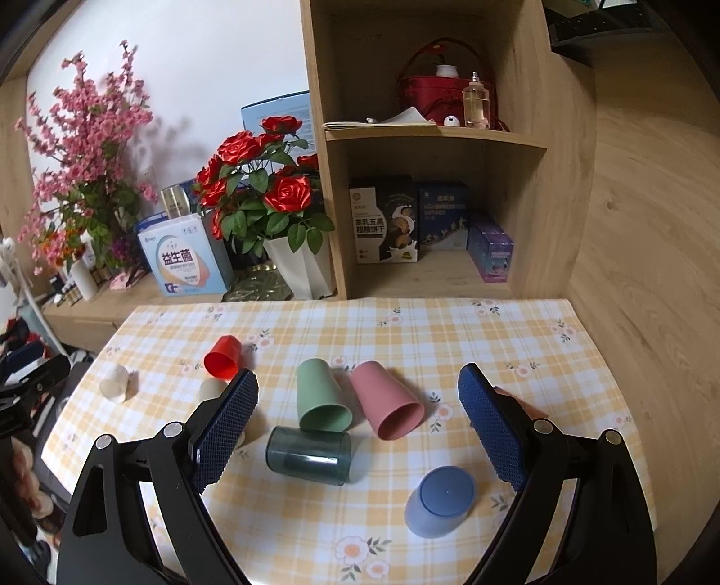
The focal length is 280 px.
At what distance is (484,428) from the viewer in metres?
0.083

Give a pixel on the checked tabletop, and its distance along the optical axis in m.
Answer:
(450, 333), 0.495 m

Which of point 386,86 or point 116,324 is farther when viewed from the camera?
point 116,324

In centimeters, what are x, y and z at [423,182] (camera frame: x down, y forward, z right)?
(-33.4, 73.3, 19.6)

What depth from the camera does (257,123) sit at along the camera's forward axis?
0.635 m

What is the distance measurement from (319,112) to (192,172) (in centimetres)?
69.3

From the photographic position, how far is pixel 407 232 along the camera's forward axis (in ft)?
2.351

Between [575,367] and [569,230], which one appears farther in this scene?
[569,230]

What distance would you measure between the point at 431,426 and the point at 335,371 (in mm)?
182

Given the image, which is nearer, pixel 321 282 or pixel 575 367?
pixel 575 367

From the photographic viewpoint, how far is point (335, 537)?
0.769 ft

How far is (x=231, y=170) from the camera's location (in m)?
0.412

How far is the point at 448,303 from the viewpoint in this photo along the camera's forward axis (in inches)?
22.44

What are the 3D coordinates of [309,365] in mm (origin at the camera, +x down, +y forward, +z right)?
(96, 395, -66)

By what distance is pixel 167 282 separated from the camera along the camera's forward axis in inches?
29.00

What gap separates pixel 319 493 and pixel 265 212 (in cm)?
45.3

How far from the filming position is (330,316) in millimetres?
570

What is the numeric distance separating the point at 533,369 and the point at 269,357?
1.553ft
